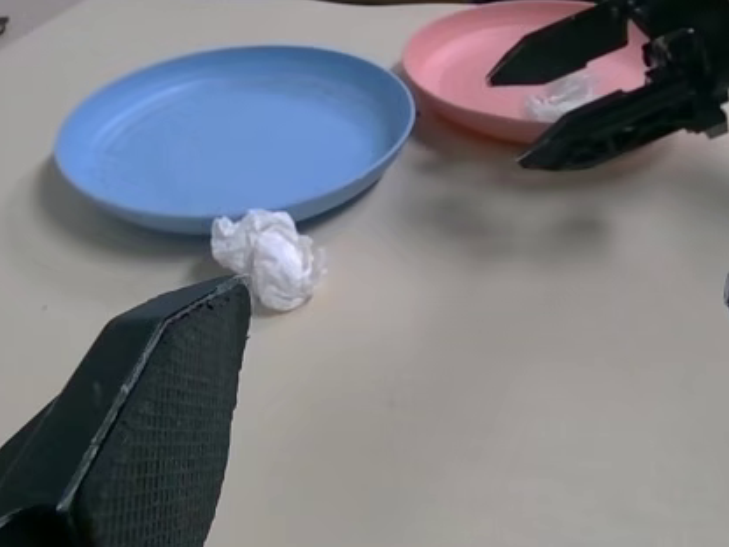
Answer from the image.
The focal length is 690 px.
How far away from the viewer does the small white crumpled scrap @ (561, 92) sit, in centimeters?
about 38.4 centimeters
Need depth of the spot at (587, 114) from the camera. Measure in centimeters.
about 30.1 centimeters
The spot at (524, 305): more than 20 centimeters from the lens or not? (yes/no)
yes
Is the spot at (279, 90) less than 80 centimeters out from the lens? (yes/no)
yes
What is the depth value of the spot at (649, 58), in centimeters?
about 29.8 centimeters
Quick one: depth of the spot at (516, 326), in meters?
about 0.281 meters
